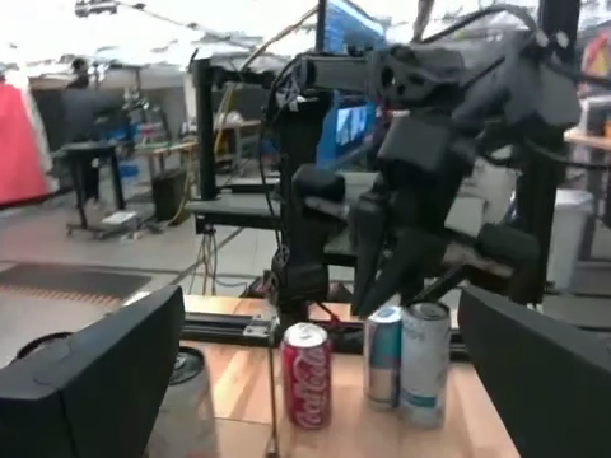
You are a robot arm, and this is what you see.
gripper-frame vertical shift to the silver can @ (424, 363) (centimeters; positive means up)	-26
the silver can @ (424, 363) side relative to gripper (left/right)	right
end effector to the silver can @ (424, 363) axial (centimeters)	31
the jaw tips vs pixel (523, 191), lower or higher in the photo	lower
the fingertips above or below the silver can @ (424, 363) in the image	above
